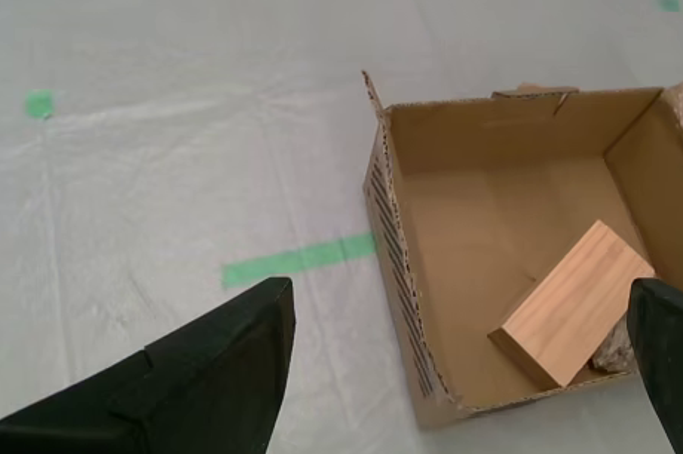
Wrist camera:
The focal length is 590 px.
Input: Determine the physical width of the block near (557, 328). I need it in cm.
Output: about 6.0 cm
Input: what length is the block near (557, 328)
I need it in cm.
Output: about 12.5 cm
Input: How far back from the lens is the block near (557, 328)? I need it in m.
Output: about 0.416 m
